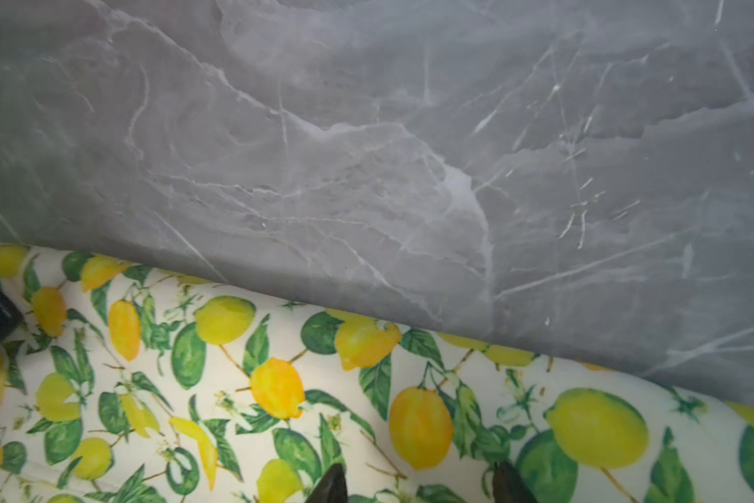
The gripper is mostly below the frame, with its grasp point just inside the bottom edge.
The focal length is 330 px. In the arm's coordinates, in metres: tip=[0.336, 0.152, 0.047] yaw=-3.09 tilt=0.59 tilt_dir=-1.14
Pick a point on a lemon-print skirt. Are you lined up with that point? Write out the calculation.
Lemon-print skirt: pixel (158, 417)
Where the gripper would land: (433, 462)
Gap right in the picture ≈ -0.120 m
Gap up in the picture ≈ 0.004 m
Picture right, in the arm's axes = (cos(yaw), sin(yaw)) = (cos(-3.09), sin(-3.09)) = (-0.999, -0.052)
Picture up, in the arm's axes = (-sin(yaw), cos(yaw)) = (0.052, -0.999)
Move = gap right * picture right + gap up * picture up = -0.120 * (-0.999, -0.052) + 0.004 * (0.052, -0.999) = (0.120, 0.002) m
New position = tip + move = (0.336, 0.152) + (0.120, 0.002) = (0.456, 0.154) m
Distance to move = sqrt(0.120^2 + 0.002^2) = 0.120 m
Lined up (within 0.02 m)? 0.120 >= 0.02, so no
